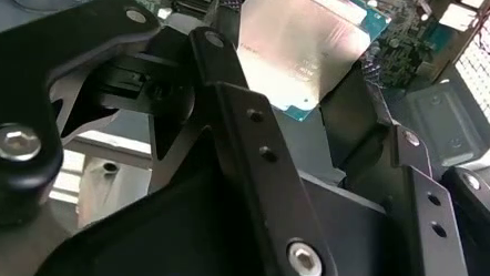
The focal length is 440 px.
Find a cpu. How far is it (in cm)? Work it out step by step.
Location: (298, 44)
Opposite edges: (242, 3), (346, 72)
Span in the image = √((346 − 242)² + (72 − 3)²) = 125 px
Real span ≈ 4.3 cm
Depth = focal length × real span ÷ span in the image = 440 × 4.3 ÷ 125 = 15.1 cm
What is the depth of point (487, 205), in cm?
10.3
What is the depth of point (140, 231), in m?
0.061
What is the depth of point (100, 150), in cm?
24.0
